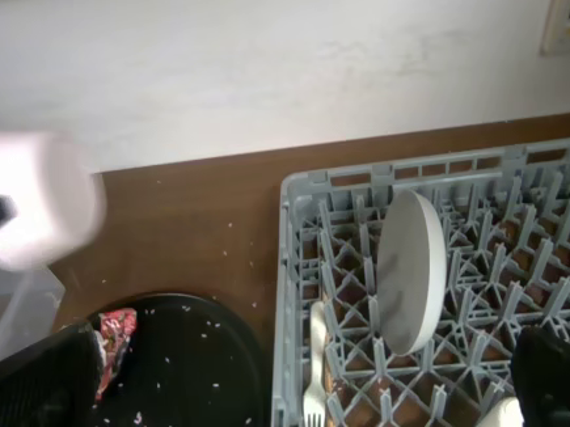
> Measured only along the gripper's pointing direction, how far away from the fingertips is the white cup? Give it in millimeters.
200
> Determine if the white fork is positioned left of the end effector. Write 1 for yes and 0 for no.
0
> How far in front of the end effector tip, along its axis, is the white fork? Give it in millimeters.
277
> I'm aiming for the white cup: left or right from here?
left
